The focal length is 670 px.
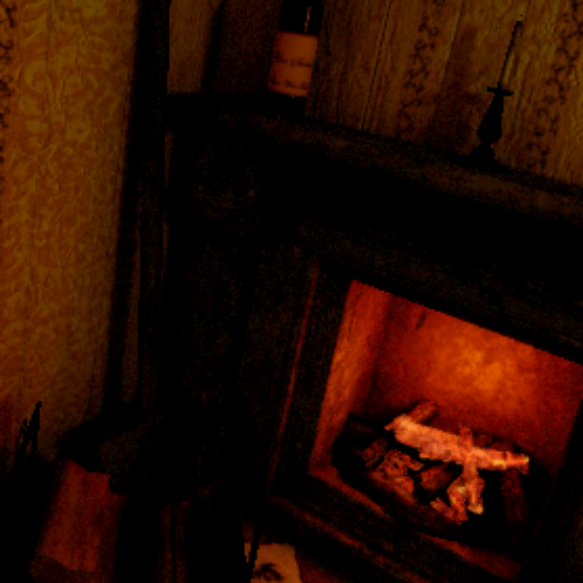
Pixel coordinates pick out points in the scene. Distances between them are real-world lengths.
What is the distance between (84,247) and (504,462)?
1428 millimetres

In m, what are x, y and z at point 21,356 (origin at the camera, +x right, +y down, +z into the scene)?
(-0.69, 0.16, 1.71)

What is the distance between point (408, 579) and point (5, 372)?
122cm

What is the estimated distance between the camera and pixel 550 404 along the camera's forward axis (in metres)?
2.18

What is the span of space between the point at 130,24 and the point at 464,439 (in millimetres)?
1629

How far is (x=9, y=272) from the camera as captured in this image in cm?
158

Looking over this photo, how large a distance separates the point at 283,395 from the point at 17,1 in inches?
49.5

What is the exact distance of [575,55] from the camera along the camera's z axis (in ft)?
4.81

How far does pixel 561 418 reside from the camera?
7.14 feet

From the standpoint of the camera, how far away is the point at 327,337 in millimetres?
1997

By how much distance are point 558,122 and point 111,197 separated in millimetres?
1135

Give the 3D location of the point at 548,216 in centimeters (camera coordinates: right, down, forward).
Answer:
(52, -16, 136)

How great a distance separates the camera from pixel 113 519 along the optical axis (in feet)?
5.68

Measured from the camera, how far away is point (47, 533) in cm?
150

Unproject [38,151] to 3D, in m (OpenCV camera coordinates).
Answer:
(-0.59, -0.33, 1.52)

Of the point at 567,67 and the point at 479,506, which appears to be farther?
the point at 479,506

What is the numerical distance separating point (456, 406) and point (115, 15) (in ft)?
5.40

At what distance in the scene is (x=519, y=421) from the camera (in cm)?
225

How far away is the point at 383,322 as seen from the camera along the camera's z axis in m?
2.38
